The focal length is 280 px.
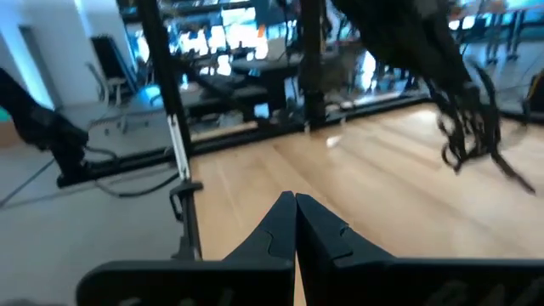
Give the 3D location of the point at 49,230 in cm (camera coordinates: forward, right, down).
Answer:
(189.5, -153.2, 52.6)

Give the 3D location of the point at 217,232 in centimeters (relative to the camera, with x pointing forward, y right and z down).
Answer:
(38.9, -7.5, 10.9)

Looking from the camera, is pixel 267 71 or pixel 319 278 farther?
pixel 267 71

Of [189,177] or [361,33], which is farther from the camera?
[189,177]

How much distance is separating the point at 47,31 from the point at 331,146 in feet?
19.532

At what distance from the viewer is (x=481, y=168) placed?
0.454 meters

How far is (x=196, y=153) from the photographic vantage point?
66.7cm

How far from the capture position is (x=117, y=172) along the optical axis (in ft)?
2.059

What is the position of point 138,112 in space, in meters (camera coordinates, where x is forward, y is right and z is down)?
(4.138, -1.990, -0.642)

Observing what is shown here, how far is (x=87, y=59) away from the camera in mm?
4881

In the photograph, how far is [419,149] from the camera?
55.2 cm

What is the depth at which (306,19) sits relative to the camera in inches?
21.10

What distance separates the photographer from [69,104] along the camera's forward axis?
499.8 cm

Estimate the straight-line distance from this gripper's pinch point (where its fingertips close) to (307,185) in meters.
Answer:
0.370

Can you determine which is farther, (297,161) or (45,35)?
(45,35)

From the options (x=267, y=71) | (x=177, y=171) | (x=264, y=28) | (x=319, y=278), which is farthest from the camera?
(x=264, y=28)

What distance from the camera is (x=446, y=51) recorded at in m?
0.229

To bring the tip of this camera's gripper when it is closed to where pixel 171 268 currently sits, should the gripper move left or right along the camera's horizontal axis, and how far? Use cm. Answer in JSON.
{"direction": "left", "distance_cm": 2.3}

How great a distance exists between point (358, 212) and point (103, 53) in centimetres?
540.8

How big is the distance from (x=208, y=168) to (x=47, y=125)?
12.93 inches

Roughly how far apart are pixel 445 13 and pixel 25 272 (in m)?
2.167

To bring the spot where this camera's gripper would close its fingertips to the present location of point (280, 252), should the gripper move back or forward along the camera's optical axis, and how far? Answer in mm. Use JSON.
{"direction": "back", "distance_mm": 49}

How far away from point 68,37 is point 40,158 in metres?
2.531

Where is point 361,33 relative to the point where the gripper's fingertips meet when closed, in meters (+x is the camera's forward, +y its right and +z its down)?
(0.144, 0.074, -0.131)

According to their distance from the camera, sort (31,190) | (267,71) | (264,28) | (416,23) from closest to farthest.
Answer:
(416,23) → (267,71) → (264,28) → (31,190)

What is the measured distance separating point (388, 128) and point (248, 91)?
21.44 inches

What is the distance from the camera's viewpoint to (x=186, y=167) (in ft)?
1.879
